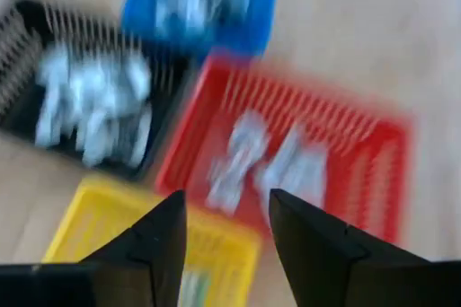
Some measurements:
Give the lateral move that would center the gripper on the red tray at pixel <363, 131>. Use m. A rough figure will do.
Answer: Right 0.12 meters.
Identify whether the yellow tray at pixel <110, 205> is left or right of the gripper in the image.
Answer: Left.
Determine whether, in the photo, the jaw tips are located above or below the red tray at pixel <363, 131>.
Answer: Below.
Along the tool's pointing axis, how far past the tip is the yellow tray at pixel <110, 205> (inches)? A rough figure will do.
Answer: 3 inches.
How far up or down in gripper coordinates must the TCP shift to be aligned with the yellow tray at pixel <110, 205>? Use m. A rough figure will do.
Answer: Down 0.04 meters.
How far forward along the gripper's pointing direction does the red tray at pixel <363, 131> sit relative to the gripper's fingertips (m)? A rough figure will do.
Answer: 0.12 meters.
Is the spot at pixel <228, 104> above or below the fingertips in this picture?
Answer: Above.
